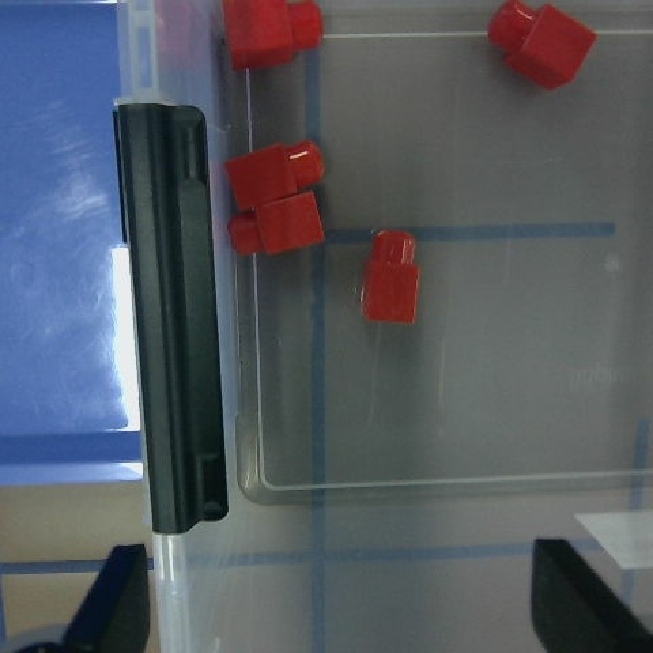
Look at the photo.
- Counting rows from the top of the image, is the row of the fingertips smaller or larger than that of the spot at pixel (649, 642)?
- The row number is smaller for the fingertips.
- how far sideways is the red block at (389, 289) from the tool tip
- I'd say 0.050 meters to the right.
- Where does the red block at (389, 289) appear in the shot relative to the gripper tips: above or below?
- The red block at (389, 289) appears above the gripper tips in the shot.
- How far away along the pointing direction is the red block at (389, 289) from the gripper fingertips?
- The red block at (389, 289) is 0.242 meters ahead.
